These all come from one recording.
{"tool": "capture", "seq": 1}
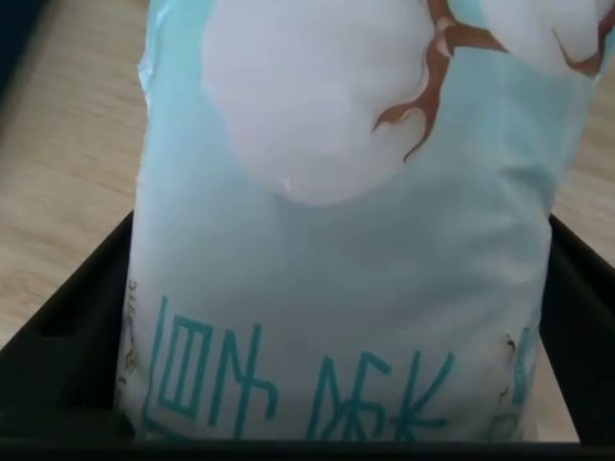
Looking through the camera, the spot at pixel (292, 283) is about 7.0 cm away.
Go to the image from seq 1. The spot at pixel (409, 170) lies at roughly 7.0 cm from the camera.
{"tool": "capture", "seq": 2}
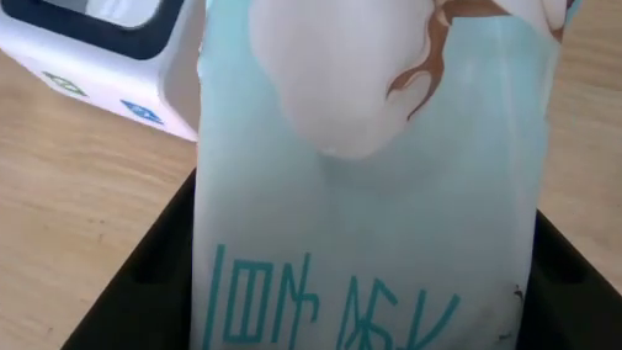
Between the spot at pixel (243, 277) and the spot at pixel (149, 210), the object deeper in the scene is the spot at pixel (149, 210).
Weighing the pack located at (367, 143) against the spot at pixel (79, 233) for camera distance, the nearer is the pack located at (367, 143).
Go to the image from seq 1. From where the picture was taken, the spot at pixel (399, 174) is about 7.0 cm away.
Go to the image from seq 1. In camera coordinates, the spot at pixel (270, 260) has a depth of 7.0 cm.
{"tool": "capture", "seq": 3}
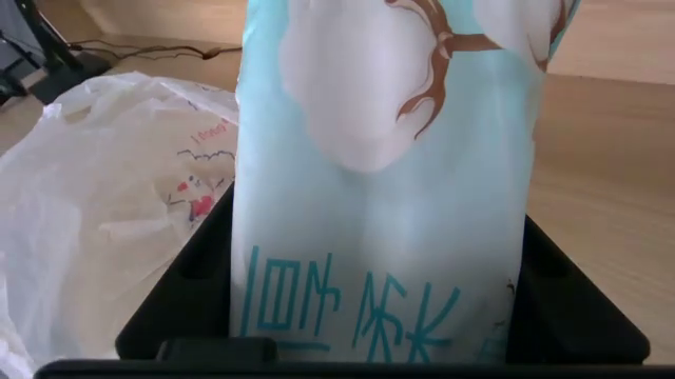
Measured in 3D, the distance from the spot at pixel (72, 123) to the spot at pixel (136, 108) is 5.9 cm.
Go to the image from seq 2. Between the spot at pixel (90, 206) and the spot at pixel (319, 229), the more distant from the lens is the spot at pixel (90, 206).
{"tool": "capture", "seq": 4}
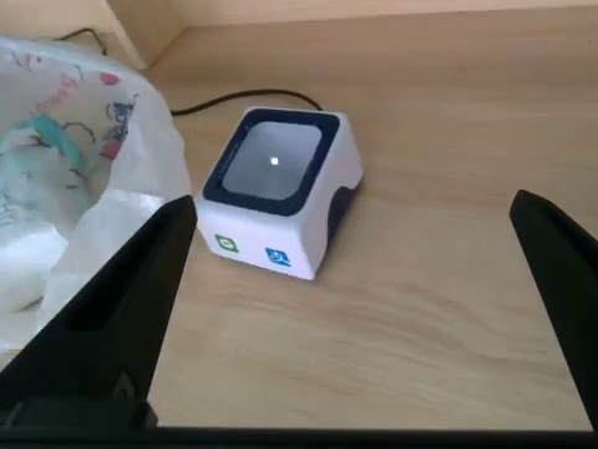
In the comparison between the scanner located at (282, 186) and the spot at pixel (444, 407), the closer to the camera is the spot at pixel (444, 407).
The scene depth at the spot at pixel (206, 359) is 27.8 cm.
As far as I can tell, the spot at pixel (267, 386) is 25.7 cm from the camera.
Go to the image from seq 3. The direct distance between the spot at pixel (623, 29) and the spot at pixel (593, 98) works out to 7.5 cm.
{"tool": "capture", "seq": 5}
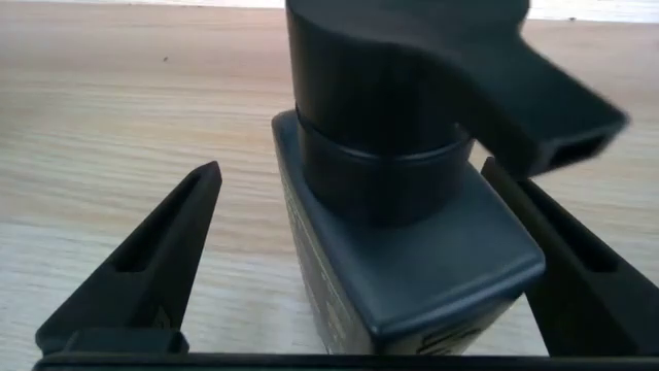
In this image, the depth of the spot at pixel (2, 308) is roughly 16.0 cm.
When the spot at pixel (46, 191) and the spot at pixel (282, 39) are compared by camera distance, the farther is the spot at pixel (282, 39).
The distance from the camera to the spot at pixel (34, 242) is 18.5 cm.
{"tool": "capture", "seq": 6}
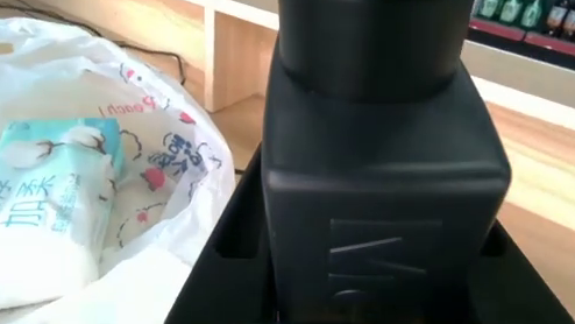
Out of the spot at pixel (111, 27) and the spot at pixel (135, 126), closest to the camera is the spot at pixel (135, 126).
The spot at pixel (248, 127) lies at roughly 58.5 cm from the camera.
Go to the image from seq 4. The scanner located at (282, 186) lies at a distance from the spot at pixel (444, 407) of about 17.5 cm.
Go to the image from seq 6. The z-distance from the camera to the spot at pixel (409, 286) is 7.2 cm.
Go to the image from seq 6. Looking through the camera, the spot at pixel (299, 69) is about 6.8 cm away.
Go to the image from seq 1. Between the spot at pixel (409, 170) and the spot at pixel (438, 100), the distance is 1.3 cm.
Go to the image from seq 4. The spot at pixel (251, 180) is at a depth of 30.3 cm.
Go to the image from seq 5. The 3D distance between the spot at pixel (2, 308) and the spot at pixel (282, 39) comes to 30.7 cm.
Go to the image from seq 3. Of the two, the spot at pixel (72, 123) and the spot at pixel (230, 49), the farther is the spot at pixel (230, 49).
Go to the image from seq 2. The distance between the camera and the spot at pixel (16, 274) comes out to 19.3 cm.
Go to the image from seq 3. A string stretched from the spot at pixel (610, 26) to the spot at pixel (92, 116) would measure 49.8 cm.
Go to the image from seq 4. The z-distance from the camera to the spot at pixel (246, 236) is 29.3 cm.
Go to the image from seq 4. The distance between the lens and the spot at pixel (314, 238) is 28.6 cm.
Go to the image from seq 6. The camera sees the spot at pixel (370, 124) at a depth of 6.2 cm.
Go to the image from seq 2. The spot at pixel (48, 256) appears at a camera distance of 19.5 cm.
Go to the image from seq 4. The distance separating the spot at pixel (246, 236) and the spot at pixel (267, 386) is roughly 10.1 cm.
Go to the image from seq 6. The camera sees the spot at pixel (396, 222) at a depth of 6.1 cm.
